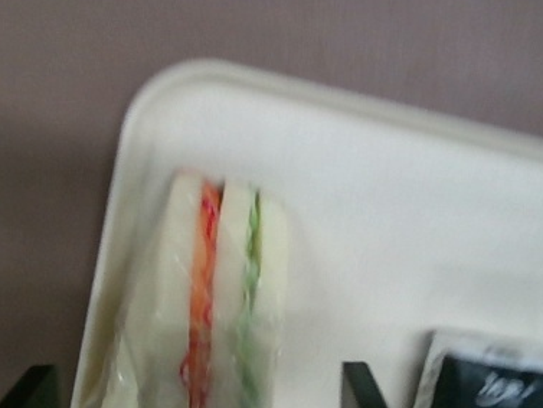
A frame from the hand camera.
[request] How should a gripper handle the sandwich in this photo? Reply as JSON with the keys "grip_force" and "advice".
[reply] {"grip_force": "gentle", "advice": "Close slowly on the sides and avoid squeezing, since the bread is soft and the clear wrapper could slip or tear."}
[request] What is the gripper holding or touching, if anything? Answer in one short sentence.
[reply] The gripper doesn't appear to be holding or touching anything.
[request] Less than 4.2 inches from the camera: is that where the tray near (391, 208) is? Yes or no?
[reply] no
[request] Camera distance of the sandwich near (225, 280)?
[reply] 8.0 inches
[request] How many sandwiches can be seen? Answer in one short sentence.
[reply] One sandwich can be seen.
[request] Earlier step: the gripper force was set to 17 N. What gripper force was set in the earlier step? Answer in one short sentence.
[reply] The gripper force was set to 17 N.
